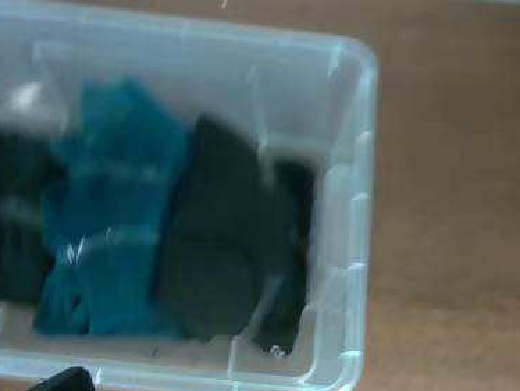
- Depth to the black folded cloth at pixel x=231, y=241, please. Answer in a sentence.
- It's about 13.2 inches away.
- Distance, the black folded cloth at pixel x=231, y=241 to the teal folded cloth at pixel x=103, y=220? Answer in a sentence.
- It comes to 4.3 inches.
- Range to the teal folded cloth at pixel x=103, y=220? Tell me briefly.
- Looks like 14.0 inches.
